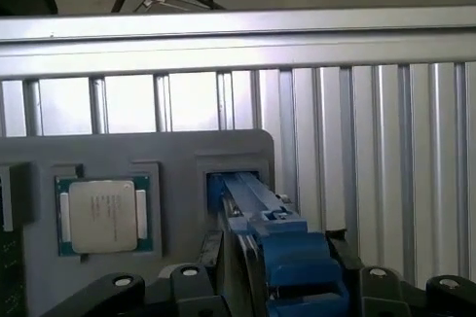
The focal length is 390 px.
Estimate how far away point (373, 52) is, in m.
0.255
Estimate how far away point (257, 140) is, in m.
0.242
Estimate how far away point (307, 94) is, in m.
0.251
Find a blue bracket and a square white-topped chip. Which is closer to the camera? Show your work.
Blue bracket: pixel (308, 294), depth ~ 11.1 cm
Square white-topped chip: pixel (102, 206), depth ~ 22.1 cm
Depths: 11.1 < 22.1
Closer to the camera: blue bracket
